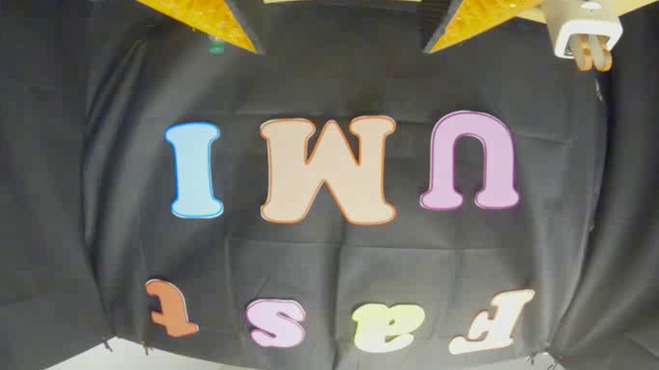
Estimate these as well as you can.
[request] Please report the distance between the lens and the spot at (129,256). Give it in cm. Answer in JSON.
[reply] {"estimate_cm": 86.0}
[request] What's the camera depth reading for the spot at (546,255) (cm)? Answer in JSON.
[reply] {"estimate_cm": 81.4}
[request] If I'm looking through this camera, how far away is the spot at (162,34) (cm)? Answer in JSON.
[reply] {"estimate_cm": 71.3}
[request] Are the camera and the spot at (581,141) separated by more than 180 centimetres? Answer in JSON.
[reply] {"estimate": false}
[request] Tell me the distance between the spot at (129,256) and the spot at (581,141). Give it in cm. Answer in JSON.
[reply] {"estimate_cm": 150.2}
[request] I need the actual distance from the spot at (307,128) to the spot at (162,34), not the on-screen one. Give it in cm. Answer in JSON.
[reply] {"estimate_cm": 54.1}
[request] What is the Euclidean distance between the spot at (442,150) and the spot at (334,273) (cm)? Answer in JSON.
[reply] {"estimate_cm": 49.2}
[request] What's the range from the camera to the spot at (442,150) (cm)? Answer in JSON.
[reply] {"estimate_cm": 79.3}
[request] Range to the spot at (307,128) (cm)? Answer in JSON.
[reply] {"estimate_cm": 80.3}
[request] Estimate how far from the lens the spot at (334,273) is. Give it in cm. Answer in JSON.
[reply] {"estimate_cm": 87.2}
